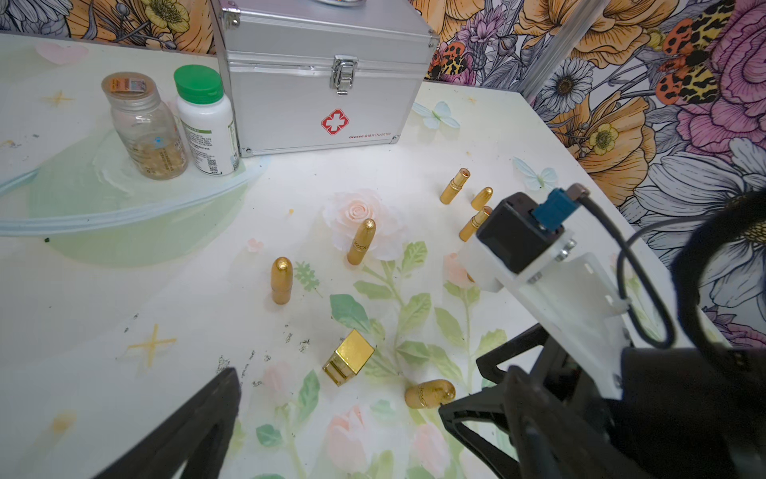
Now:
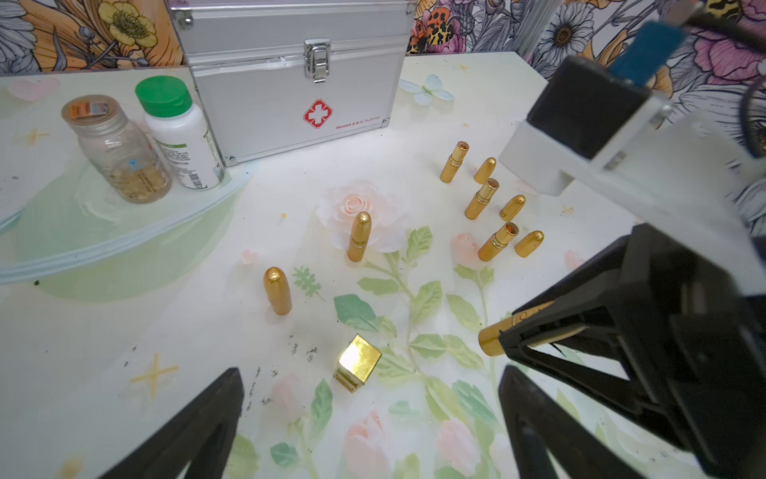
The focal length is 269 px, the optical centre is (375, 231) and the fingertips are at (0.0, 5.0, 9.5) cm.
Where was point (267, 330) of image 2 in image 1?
[265, 317]
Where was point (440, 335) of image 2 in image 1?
[425, 344]
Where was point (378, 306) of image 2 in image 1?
[370, 309]
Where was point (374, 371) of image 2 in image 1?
[363, 368]
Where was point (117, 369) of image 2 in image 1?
[116, 333]
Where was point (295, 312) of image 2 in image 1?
[292, 304]
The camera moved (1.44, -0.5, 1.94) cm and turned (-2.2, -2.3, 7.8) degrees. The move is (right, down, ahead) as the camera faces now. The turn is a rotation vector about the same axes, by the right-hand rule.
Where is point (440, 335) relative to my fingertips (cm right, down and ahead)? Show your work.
Match in image 1: (425, 344)
Lens distortion: small, but non-square pixels can throw off triangulation
Estimated depth ≈ 28.1 cm
Right of the camera ≈ 6.8 cm
Down from the camera ≈ 10.2 cm
From the fingertips = (right, down, depth) - fingertips = (6.8, 10.2, 28.1) - (0.0, 5.0, 9.5) = (6.8, 5.2, 18.6) cm
If I closed now, would that point be between the fingertips? no
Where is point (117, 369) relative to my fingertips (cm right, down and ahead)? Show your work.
Match in image 1: (116, 333)
Lens distortion: small
With the camera's turn undone = (116, 333) rotated by (2.2, 2.3, -7.8) degrees = (154, 350)
Disparity in x = 154 - 117 = 37 px
Pixels from centre = 154 - 375 = -221 px
Depth = (focal length × move right - pixels from centre × move ahead) / disparity = (269 × 1.44 - (-221) × 1.94) / 37 = (387.36 - (-428.74)) / 37 = 816.1 / 37 = 22.1 cm
Right of the camera ≈ -21.2 cm
Down from the camera ≈ 10.6 cm
From the fingertips = (right, down, depth) - fingertips = (-21.2, 10.6, 22.1) - (0.0, 5.0, 9.5) = (-21.2, 5.6, 12.6) cm
If I closed now, would that point be between the fingertips? no
